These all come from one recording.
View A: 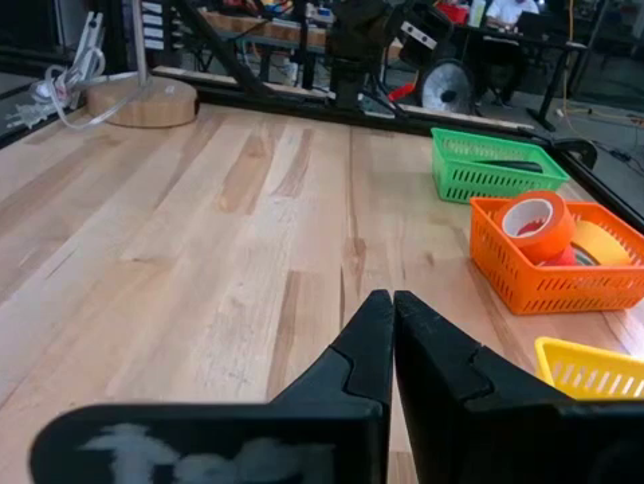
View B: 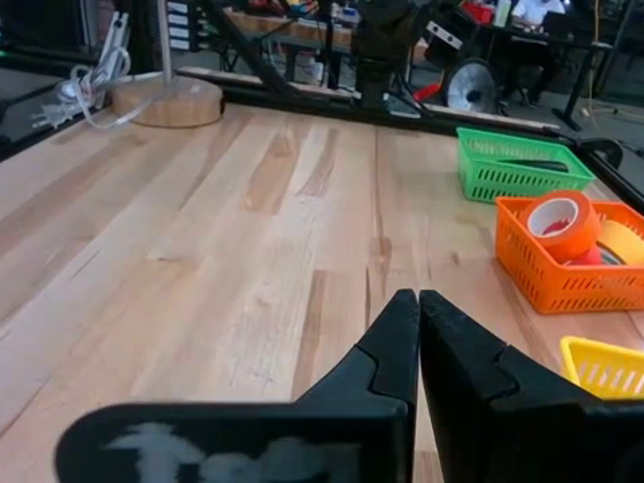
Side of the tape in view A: right.
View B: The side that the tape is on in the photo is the right.
